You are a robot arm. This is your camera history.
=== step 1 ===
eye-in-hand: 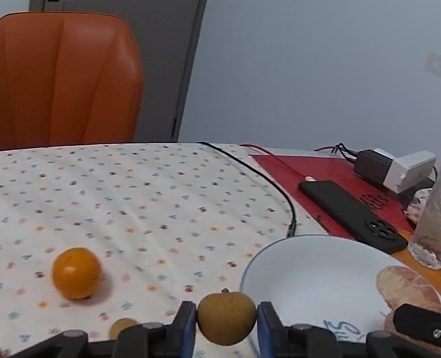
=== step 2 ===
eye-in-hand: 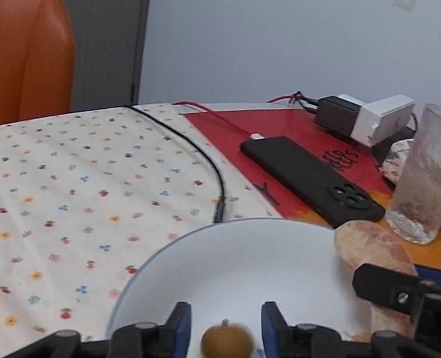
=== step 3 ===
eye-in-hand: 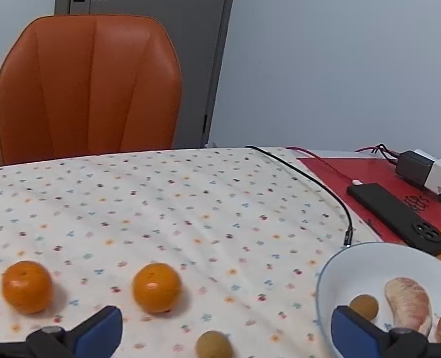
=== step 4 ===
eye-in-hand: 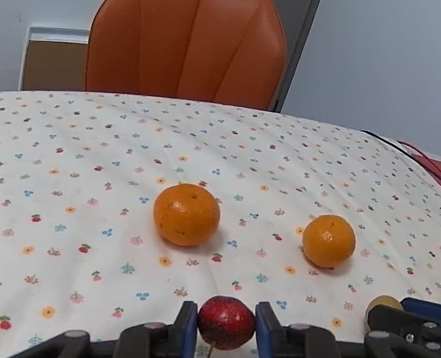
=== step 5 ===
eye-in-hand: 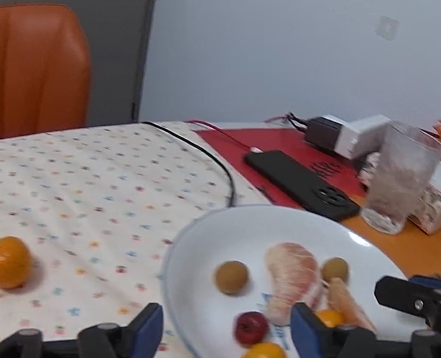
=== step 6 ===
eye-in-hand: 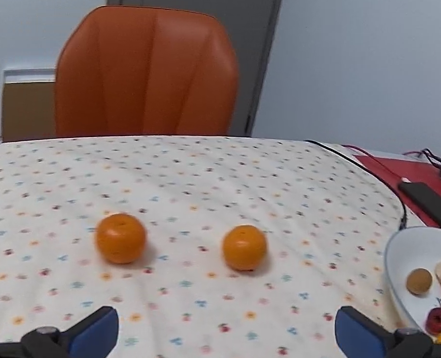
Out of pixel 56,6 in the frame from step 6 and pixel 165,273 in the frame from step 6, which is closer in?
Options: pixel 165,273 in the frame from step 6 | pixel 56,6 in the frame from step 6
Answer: pixel 165,273 in the frame from step 6
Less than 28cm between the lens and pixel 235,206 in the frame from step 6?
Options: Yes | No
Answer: No
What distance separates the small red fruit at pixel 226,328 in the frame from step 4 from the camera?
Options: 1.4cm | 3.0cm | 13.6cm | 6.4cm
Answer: 13.6cm
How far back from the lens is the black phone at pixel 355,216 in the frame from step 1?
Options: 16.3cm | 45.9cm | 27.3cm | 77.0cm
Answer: 45.9cm
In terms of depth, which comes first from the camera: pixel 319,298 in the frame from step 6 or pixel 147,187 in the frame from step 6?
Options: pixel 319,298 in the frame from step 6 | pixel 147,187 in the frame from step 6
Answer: pixel 319,298 in the frame from step 6
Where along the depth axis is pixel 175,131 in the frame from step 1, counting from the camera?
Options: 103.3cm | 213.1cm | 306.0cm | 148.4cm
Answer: 213.1cm
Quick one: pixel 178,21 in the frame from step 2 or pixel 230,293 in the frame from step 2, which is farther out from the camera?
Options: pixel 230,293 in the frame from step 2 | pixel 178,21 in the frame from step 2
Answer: pixel 178,21 in the frame from step 2
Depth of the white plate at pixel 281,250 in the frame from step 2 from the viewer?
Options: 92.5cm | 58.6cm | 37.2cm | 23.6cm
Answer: 23.6cm
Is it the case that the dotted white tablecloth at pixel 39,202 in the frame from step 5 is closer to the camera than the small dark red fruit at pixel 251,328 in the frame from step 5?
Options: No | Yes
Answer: No
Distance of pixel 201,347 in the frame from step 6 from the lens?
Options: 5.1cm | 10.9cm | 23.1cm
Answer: 23.1cm
